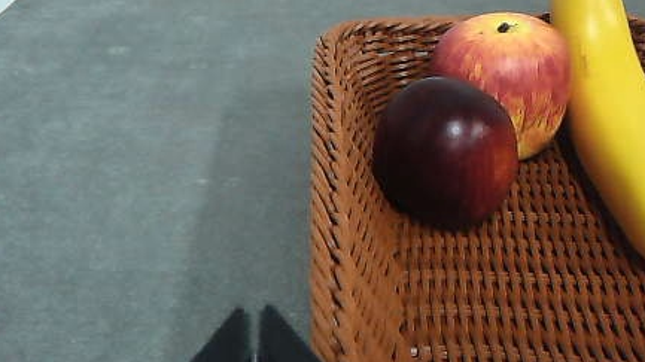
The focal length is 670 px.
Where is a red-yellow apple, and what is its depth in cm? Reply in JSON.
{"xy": [507, 52], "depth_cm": 32.1}
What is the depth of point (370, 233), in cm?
27.3
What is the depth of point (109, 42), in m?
0.551
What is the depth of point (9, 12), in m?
0.640
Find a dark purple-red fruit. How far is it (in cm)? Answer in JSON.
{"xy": [444, 142], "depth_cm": 28.6}
